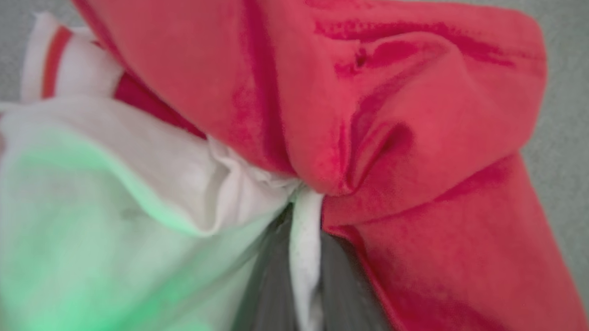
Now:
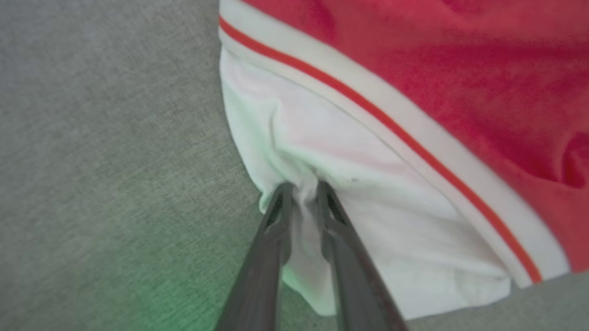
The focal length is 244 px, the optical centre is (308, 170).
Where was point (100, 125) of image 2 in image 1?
out of view
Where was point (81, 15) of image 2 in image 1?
out of view
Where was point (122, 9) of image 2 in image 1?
out of view
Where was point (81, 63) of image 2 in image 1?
out of view
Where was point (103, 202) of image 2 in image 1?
out of view
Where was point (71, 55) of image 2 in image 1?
out of view
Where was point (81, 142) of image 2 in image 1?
out of view
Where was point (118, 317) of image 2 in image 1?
out of view
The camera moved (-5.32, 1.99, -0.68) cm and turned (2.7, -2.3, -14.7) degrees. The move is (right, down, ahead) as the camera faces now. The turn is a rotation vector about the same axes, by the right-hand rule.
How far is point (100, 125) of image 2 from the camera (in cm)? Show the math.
Same point in image 1: out of view, so can't triangulate
Estimated depth ≈ 8.8 cm
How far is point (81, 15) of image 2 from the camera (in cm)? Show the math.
Same point in image 1: out of view, so can't triangulate
Estimated depth ≈ 9.1 cm
